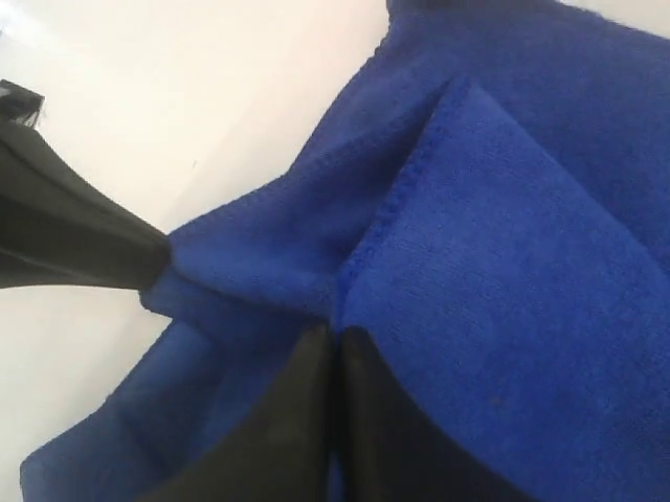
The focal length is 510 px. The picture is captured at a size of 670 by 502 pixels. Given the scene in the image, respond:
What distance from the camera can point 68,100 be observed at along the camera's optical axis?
1.372 feet

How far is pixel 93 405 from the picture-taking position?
10.23 inches

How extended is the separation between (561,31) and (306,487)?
167mm

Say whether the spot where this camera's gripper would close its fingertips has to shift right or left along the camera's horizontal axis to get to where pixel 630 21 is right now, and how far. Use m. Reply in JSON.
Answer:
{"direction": "right", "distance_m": 0.092}

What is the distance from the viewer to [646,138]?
0.474 feet

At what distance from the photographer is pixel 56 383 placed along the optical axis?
288mm

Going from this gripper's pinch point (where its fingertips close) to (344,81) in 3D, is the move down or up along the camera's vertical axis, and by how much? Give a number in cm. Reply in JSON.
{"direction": "up", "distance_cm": 9.7}

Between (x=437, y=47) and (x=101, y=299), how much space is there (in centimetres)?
22.1

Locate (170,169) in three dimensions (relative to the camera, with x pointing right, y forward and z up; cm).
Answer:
(-9.2, 29.2, 3.3)

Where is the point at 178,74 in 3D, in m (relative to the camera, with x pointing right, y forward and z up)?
(-0.097, 0.322, 0.096)

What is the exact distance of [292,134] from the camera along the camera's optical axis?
0.238 m

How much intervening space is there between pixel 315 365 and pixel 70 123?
1.242 feet

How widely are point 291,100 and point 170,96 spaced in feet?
0.364

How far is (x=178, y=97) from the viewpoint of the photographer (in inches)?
12.32

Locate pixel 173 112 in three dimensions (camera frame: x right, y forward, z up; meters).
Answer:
(-0.096, 0.311, 0.070)

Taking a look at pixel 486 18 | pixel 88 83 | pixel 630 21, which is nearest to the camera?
pixel 630 21

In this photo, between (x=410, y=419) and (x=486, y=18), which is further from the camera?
(x=486, y=18)

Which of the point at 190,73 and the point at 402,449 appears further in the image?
the point at 190,73

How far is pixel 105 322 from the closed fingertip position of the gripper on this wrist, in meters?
0.202

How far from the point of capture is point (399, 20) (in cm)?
21.5

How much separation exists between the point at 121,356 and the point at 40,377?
3.05 inches

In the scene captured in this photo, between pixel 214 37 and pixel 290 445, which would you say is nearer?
pixel 290 445

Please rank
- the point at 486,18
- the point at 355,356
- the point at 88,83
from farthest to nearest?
the point at 88,83 → the point at 486,18 → the point at 355,356

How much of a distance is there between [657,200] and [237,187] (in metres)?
0.174

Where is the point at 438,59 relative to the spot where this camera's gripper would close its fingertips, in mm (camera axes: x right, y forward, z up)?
(40, 74, 96)

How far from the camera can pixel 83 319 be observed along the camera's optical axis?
0.294 m

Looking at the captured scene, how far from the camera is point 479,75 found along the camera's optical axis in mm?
181
